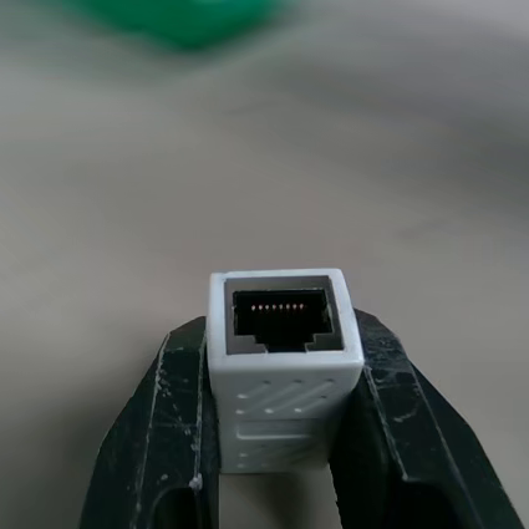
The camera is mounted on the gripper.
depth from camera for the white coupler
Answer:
6.9 centimeters.
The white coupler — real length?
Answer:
3.3 centimeters.
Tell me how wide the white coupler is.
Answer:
2.1 centimeters.
